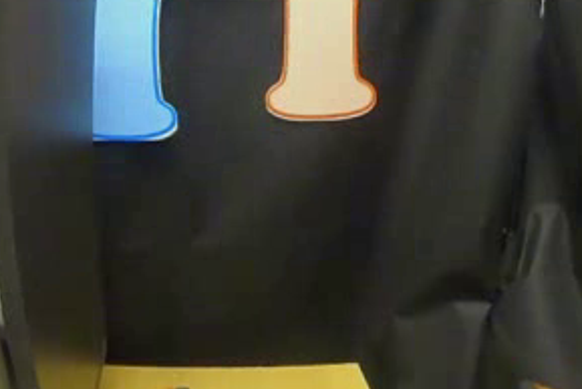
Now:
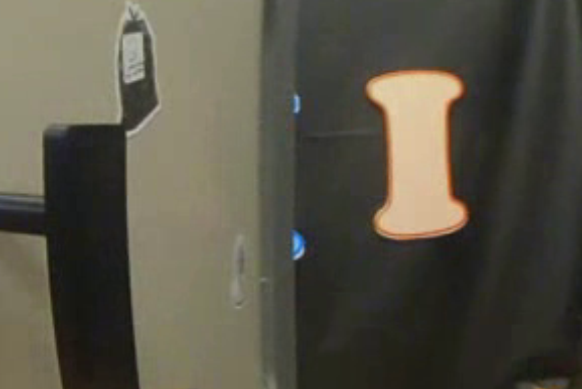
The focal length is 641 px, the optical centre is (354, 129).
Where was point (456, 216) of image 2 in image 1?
[362, 99]
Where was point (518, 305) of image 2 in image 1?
[433, 211]
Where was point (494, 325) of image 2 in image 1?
[405, 233]
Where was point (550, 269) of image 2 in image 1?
[471, 172]
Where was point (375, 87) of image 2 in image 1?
out of view
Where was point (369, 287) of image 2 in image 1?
[259, 175]
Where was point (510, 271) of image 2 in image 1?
[427, 172]
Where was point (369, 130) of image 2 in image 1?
out of view
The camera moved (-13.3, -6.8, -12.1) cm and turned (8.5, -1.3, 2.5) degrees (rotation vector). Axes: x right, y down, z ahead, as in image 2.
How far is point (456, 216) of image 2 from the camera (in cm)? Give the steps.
In image 1: (362, 99)
Lens distortion: too large to triangulate
Estimated depth ≈ 103.5 cm
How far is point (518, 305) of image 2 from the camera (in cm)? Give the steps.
In image 1: (433, 211)
Lens distortion: too large to triangulate
Estimated depth ≈ 103.0 cm
